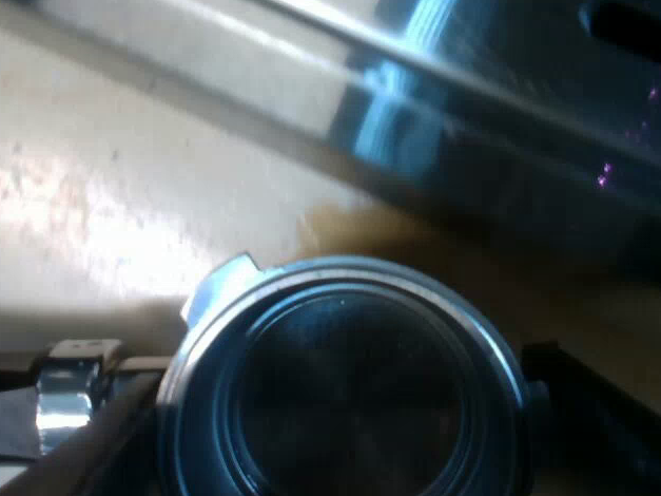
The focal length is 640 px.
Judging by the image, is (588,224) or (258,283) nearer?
(258,283)

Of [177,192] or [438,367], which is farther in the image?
[177,192]

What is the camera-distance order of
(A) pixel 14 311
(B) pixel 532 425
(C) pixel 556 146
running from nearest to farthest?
(B) pixel 532 425, (C) pixel 556 146, (A) pixel 14 311

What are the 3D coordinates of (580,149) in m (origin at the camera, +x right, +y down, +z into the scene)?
(0.052, -0.020, 0.134)

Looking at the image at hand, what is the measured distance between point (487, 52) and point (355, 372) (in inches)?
2.84

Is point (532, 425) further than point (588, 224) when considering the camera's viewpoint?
No

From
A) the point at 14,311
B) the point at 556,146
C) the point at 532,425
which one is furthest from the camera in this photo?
the point at 14,311

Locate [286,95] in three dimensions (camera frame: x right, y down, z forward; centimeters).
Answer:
(-1.0, -3.4, 14.4)

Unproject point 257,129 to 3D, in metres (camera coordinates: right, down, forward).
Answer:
(-0.016, -0.027, 0.147)

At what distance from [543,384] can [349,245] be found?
5.7 cm

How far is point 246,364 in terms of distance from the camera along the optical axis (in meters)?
0.115

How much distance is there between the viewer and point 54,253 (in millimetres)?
160

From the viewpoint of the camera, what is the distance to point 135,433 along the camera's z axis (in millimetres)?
87

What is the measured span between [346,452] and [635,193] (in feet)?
0.260

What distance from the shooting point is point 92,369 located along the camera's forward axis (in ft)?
0.447

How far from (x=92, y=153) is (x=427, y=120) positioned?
78mm

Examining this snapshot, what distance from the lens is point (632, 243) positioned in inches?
5.44

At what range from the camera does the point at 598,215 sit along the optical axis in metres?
0.137

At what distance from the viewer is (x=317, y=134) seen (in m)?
0.145

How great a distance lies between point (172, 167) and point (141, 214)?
14 millimetres

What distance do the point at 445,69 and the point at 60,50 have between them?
0.087 meters

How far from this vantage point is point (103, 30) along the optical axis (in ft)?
0.486

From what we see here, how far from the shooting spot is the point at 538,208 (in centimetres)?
14.0
